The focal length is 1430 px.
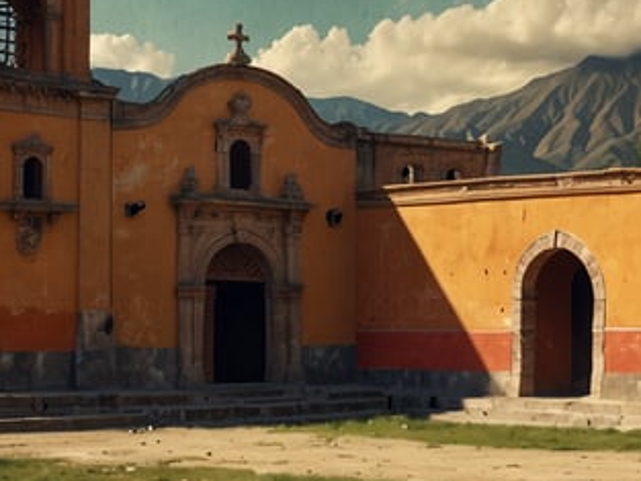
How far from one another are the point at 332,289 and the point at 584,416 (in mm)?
8418

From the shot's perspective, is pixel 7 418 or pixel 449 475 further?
pixel 7 418

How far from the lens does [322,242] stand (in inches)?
1320

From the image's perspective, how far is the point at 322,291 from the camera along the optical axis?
33369 mm

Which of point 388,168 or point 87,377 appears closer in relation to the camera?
point 87,377

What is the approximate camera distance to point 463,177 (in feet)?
127

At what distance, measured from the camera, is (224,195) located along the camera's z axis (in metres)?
31.5

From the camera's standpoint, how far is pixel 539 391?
30.7 m

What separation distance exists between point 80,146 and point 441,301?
8634 millimetres

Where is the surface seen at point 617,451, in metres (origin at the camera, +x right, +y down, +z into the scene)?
(4.57, 3.24, 21.77)

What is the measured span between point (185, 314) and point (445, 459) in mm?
11230

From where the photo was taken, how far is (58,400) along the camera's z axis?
27.2 metres

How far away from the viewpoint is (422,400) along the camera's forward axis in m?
31.1

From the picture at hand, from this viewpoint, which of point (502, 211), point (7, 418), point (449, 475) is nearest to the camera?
point (449, 475)

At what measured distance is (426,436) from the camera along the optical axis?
24.8 metres

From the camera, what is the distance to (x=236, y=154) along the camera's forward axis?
107 feet

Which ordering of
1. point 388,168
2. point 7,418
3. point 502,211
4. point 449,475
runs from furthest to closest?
point 388,168 > point 502,211 > point 7,418 > point 449,475

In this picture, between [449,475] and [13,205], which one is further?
[13,205]

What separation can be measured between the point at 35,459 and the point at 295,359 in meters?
12.6

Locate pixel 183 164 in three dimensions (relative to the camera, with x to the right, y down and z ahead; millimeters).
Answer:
(-2984, -1651, 31180)

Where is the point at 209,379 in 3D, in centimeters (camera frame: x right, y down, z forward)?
(-249, 314, 3228)

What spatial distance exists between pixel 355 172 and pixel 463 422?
836cm

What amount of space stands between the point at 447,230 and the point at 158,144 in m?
6.66
